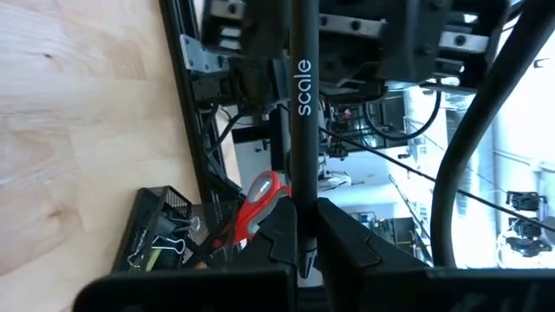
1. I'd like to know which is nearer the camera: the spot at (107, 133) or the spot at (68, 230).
The spot at (68, 230)
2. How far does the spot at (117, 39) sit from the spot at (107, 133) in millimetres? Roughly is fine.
111 mm
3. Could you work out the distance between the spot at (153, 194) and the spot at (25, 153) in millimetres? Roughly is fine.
131 mm
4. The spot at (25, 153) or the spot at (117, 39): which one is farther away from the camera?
The spot at (117, 39)
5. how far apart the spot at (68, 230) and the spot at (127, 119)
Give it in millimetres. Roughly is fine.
132 mm
